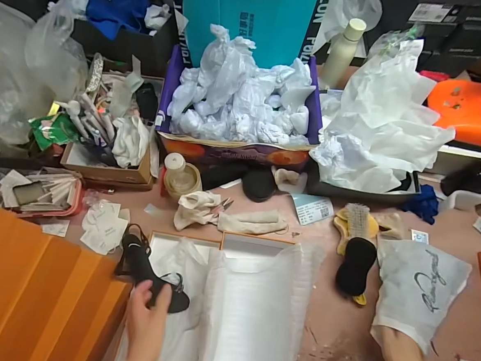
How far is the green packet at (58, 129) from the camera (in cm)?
58.9
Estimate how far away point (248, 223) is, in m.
0.621
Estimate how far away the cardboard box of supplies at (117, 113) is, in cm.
65.9
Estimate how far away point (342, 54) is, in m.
0.672
